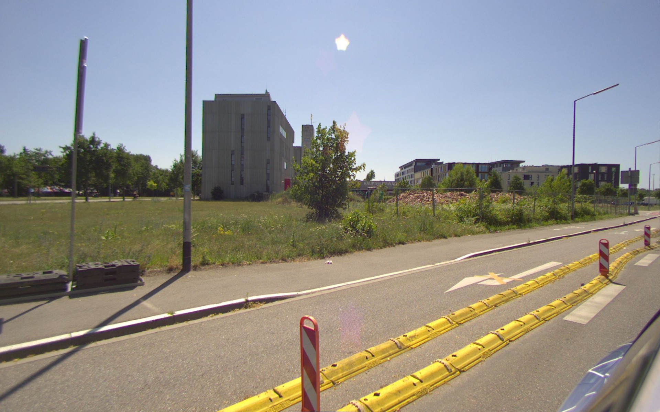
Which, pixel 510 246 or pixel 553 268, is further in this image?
pixel 510 246

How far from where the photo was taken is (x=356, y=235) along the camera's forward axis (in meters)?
10.1

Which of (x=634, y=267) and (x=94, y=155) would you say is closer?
(x=634, y=267)

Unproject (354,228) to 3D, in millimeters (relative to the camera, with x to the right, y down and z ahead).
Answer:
(925, 814, 10843)

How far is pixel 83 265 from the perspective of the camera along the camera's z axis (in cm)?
515

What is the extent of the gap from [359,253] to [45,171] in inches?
3333

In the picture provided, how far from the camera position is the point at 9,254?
23.2 ft

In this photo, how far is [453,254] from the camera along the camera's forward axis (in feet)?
30.3

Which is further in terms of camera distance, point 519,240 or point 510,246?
point 519,240

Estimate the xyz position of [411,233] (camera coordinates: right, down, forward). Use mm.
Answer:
(3010, 1049, 11928)

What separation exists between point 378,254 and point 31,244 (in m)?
8.42

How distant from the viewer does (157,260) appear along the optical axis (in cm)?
668

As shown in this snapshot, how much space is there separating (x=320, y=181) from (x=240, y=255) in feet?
35.7

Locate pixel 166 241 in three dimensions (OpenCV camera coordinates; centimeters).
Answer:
(-434, 104, 929)

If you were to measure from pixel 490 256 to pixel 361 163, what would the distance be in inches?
398

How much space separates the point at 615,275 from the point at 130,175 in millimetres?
70954

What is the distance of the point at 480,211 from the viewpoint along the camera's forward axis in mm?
16194

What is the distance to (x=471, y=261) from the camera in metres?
8.33

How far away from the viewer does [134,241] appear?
9571 millimetres

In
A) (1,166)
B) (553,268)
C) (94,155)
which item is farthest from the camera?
(1,166)

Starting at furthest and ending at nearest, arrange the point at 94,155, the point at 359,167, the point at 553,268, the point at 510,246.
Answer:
1. the point at 94,155
2. the point at 359,167
3. the point at 510,246
4. the point at 553,268

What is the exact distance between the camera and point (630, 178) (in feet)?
125

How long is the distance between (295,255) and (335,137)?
1107 cm
